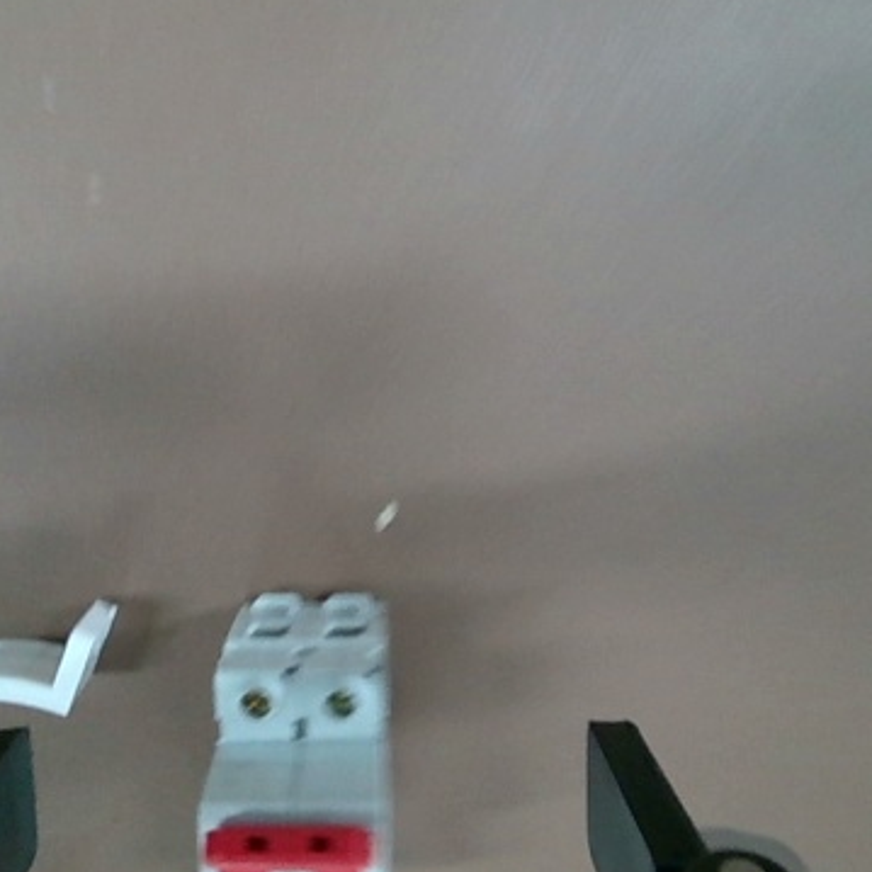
What horizontal-and-vertical displacement aligns the gripper with the breaker seen at 299,785 (centimeters)? Digits only. Count left and down as positive.
Answer: [+0.3, +1.7]
How much reach is still needed along the approach axis to get level with the breaker seen at 299,785 (centimeters)? Digits only.
Answer: 1.5
